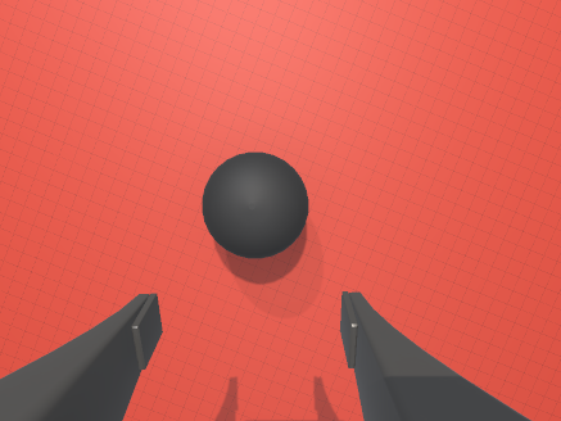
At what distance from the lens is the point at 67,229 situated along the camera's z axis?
275 millimetres

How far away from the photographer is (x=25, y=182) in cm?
27.4

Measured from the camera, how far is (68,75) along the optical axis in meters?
0.272

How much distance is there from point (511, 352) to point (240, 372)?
199 millimetres

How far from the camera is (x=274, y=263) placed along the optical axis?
0.907 ft

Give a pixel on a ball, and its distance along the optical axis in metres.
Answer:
(254, 204), 0.208 metres

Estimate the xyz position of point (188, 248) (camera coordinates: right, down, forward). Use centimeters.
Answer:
(-6.7, 2.8, 27.6)

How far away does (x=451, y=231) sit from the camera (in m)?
0.276

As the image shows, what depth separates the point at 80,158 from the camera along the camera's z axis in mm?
274

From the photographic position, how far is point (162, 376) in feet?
0.914

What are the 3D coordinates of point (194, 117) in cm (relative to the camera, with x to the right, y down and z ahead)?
(-6.1, -6.6, 27.3)

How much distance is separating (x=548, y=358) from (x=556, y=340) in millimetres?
14

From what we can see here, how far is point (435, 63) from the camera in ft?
0.896
